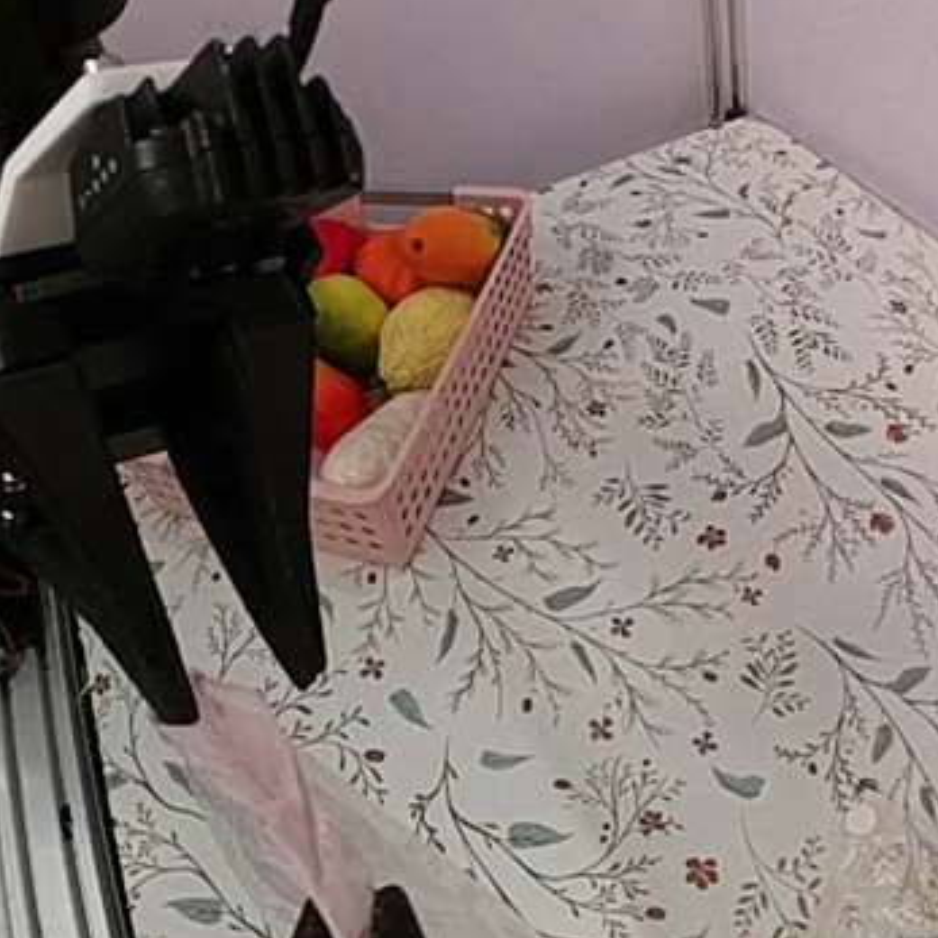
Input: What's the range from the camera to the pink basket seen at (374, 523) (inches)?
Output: Approx. 20.3 inches
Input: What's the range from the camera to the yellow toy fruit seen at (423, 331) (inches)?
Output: Approx. 23.4 inches
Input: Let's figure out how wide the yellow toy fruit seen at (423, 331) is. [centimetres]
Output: Approx. 4.8 centimetres
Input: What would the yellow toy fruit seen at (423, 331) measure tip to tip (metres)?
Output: Approx. 0.076 metres
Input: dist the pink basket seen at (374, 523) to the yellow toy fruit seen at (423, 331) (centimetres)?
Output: Approx. 14.6 centimetres
